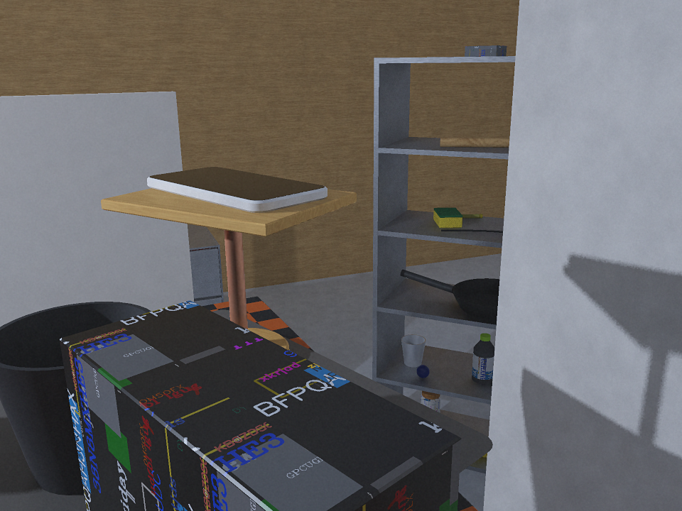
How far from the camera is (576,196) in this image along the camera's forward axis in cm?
64.2

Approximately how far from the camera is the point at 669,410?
578mm

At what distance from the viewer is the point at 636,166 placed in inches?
22.52

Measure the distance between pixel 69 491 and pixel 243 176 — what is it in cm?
25.0

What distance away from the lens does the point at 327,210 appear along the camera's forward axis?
42.7 cm

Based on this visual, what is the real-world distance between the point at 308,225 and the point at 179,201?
9.666 feet

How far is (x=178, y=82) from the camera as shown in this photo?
9.612ft

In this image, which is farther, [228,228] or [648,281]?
[648,281]

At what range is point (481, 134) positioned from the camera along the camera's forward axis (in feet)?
11.874

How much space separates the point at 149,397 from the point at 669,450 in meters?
0.538

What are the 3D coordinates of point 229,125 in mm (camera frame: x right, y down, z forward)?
(-554, -646, 3073)

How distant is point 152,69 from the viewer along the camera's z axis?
287.2cm

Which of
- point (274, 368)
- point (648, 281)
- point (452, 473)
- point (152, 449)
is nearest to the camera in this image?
point (452, 473)

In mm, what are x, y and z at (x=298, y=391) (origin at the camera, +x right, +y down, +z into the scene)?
(-16, 51, 231)

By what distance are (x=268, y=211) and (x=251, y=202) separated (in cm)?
1.2

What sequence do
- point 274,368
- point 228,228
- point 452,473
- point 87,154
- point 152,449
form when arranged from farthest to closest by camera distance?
point 87,154, point 228,228, point 274,368, point 152,449, point 452,473

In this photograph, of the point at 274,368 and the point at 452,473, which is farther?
the point at 274,368

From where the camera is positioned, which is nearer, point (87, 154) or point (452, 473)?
point (452, 473)

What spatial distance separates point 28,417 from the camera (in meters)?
0.310

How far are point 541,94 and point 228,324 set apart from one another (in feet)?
1.656

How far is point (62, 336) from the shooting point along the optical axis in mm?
374

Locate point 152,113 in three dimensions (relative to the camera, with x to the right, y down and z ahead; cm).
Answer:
(-26.4, -19.9, 86.2)

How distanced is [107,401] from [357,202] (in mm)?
3224
